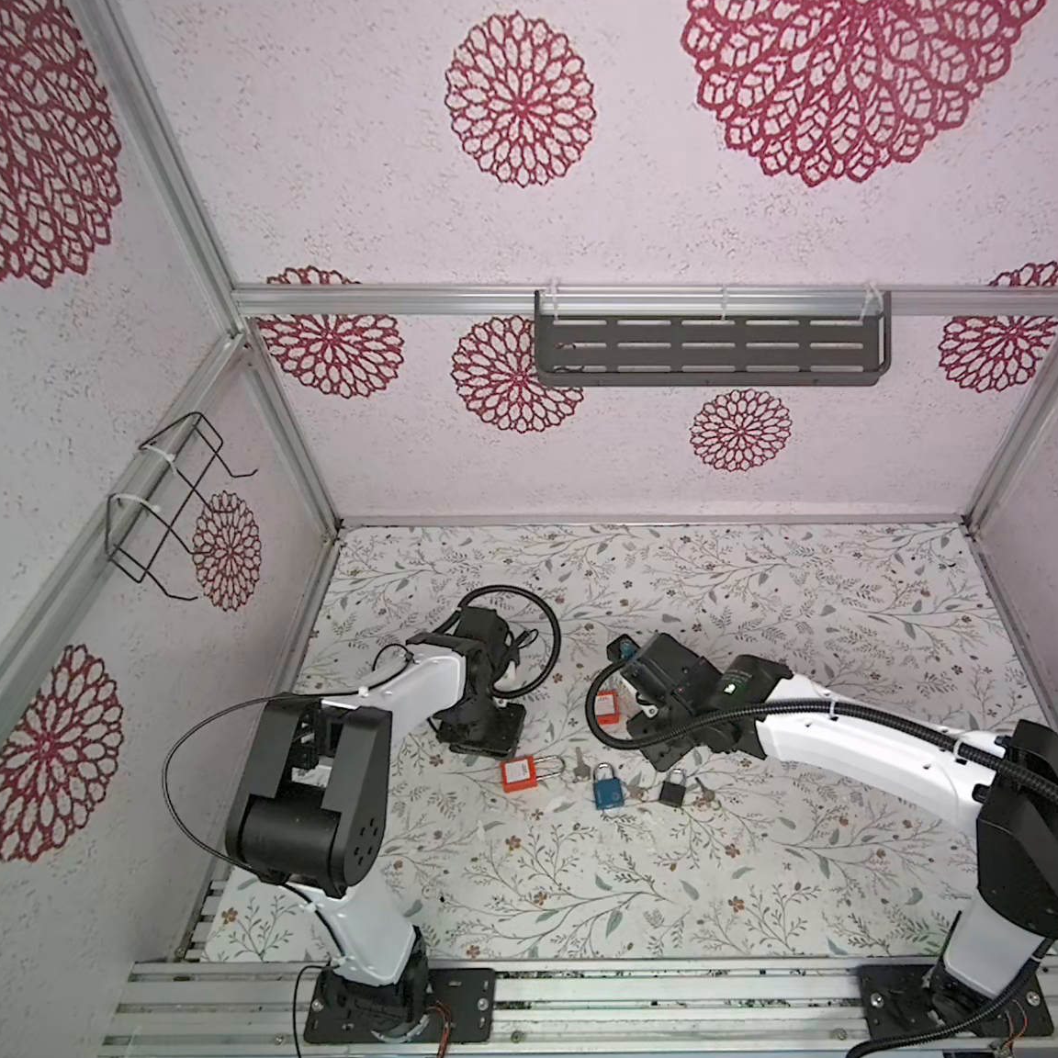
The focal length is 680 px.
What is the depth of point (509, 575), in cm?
116.1
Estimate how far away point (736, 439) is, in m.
1.16
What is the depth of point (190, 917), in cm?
86.2
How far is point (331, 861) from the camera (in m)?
0.48
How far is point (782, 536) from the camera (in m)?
1.22
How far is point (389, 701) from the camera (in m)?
0.55
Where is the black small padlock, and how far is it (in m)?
(674, 795), 0.915 m
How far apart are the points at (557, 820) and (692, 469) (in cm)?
63.8
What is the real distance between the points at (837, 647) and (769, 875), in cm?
37.6
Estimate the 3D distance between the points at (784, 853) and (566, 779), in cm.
30.0
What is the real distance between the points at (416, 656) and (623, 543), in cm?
60.2
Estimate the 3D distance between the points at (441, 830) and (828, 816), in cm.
50.8
